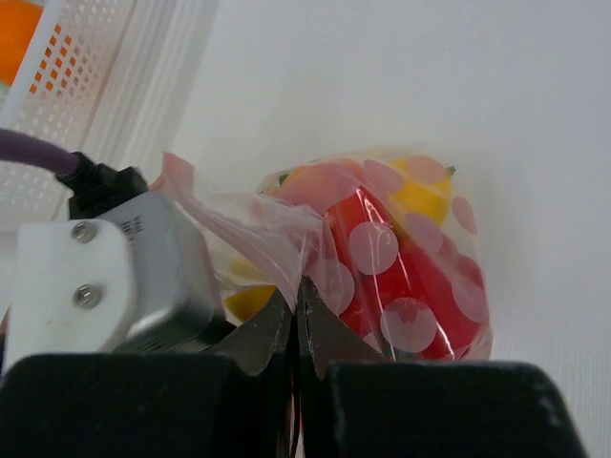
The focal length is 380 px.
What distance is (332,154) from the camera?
323 millimetres

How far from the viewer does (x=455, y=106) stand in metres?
0.314

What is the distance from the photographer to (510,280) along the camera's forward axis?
0.920 feet

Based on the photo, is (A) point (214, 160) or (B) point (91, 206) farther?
(A) point (214, 160)

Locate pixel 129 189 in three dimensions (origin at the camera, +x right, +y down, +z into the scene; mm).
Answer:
(-49, -12, 103)

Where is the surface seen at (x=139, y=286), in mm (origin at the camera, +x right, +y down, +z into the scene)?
(-40, 13, 90)

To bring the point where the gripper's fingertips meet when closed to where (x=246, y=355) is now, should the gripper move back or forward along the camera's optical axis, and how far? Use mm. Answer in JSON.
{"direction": "back", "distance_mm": 73}

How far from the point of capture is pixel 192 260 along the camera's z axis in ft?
0.336

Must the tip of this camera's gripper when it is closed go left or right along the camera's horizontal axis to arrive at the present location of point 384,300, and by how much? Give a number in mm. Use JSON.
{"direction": "right", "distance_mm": 42}

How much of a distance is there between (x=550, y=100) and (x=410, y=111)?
0.112 m

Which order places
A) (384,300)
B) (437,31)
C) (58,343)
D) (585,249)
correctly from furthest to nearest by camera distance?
(437,31)
(585,249)
(384,300)
(58,343)

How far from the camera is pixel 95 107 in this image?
0.370m

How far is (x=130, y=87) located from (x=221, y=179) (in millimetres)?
144

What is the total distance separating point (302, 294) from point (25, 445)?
0.097 metres

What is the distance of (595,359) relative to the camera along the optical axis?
0.858ft

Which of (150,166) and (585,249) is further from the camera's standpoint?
(150,166)

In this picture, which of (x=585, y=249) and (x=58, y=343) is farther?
(x=585, y=249)

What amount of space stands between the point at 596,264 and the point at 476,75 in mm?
177

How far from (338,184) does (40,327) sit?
0.143m

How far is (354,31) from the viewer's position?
0.343 meters

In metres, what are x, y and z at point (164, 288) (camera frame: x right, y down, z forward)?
(-0.034, 0.014, 0.089)

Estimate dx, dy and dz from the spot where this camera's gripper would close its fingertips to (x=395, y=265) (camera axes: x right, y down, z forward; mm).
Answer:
(49, -3, 37)

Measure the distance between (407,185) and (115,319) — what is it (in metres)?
0.164

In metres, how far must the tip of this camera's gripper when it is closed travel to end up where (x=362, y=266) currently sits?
0.046

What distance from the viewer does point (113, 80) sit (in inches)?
14.74

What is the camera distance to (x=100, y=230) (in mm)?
93

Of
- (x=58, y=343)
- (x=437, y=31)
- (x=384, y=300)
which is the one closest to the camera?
(x=58, y=343)
